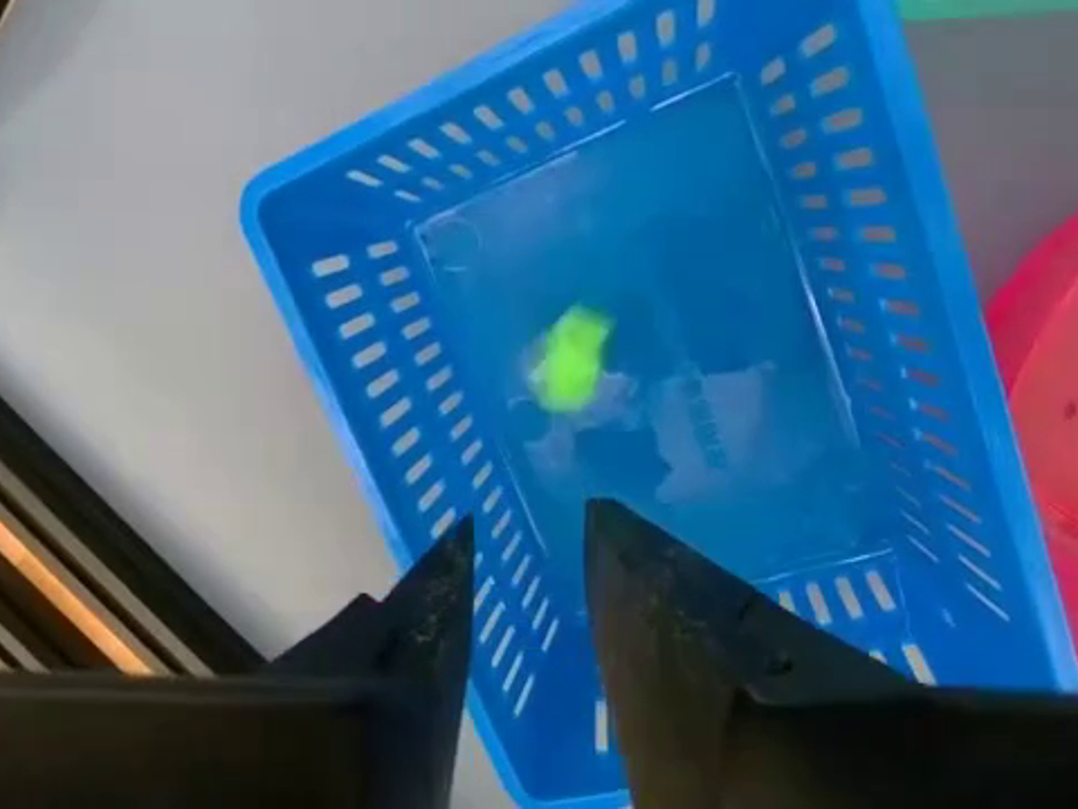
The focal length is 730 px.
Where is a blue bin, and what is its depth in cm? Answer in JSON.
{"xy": [391, 338], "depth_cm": 17.1}
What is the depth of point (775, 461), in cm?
18.3
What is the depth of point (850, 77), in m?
0.117
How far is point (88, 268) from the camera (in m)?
0.219
